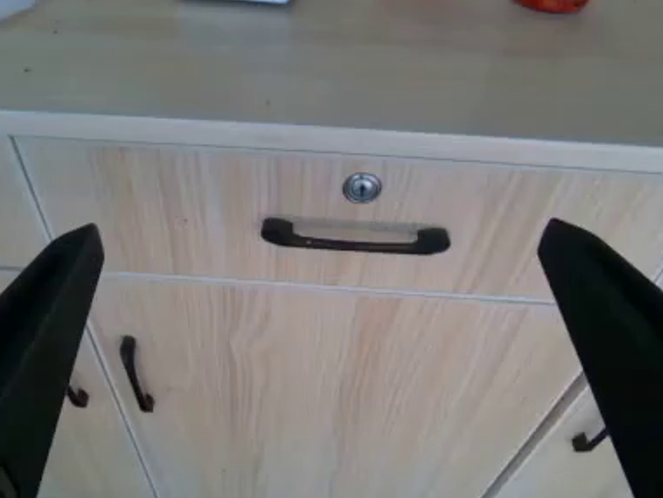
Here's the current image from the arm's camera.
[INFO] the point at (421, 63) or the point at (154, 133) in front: The point at (154, 133).
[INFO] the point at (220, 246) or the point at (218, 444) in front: The point at (220, 246).
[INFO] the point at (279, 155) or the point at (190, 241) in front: The point at (279, 155).
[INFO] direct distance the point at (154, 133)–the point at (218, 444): 0.499 metres.
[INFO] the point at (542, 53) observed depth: 0.397 metres.
